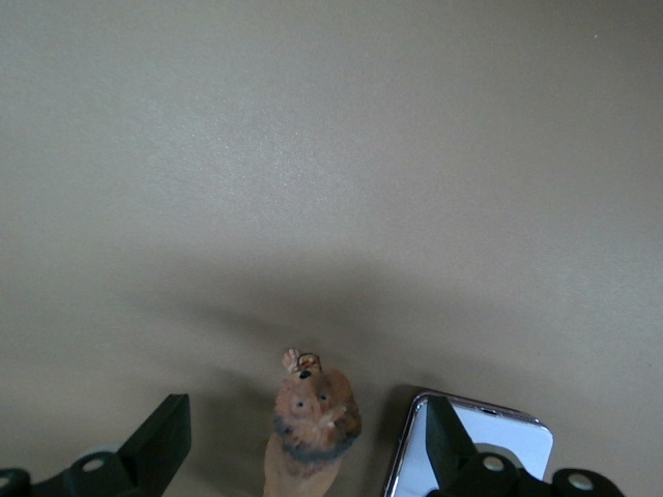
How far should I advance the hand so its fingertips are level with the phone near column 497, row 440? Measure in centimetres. Approximately 3.9 cm
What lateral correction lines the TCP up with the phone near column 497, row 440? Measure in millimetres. 95 mm to the right
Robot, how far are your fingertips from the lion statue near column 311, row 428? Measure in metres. Approximately 0.033 m
